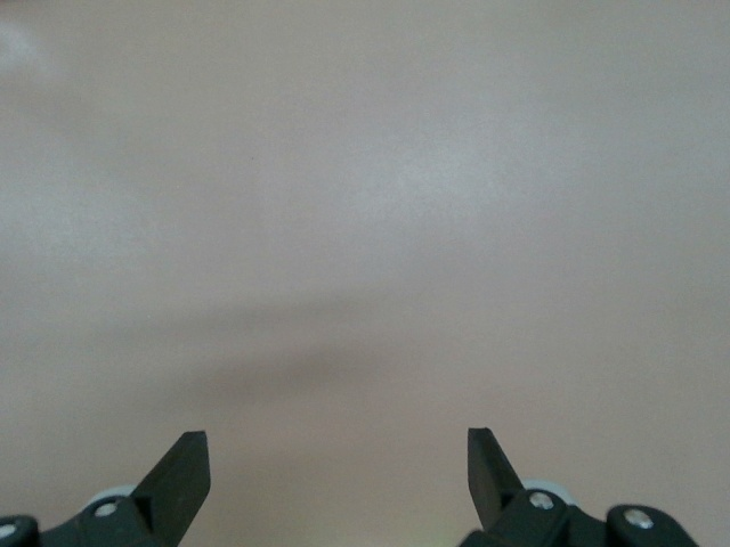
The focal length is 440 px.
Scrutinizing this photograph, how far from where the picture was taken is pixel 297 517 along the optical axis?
68.4 centimetres

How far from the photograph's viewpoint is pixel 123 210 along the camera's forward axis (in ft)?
2.087

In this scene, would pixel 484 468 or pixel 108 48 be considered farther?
pixel 108 48

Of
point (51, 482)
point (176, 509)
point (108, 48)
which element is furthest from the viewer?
point (51, 482)

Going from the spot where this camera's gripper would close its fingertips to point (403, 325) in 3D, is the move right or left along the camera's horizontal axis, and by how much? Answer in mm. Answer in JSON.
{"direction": "right", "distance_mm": 63}

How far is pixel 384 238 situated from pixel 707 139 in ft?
1.564

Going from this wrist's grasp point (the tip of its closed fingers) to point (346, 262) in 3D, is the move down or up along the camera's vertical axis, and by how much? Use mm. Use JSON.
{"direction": "up", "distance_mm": 78}

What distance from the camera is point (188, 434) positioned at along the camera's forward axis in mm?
153

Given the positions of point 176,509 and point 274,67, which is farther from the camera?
point 274,67

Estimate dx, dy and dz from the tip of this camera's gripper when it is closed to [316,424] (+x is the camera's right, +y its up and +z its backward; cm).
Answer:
(-6.7, -16.7, -50.4)

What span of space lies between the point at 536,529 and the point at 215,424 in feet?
2.139

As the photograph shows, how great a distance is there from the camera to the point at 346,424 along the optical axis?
2.192ft

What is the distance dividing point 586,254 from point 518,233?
0.105m

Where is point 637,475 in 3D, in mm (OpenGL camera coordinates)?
(415, -310, -674)

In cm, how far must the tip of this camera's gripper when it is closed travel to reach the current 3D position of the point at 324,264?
49.1

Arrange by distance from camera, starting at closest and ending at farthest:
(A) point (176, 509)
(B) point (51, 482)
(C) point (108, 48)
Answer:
1. (A) point (176, 509)
2. (C) point (108, 48)
3. (B) point (51, 482)

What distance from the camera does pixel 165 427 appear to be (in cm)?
66.8

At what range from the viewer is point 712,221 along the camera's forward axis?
63.0cm

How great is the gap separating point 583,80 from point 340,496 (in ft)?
2.323

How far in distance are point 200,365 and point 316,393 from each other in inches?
7.06

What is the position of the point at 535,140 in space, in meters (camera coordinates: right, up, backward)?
(0.237, 0.191, -0.622)

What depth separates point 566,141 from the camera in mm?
622

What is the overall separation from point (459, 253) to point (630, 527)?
56.0cm

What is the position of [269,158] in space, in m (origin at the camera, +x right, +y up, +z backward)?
(-0.140, 0.166, -0.628)

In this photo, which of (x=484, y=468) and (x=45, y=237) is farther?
(x=45, y=237)

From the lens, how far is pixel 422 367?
0.659m

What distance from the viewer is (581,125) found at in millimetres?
618
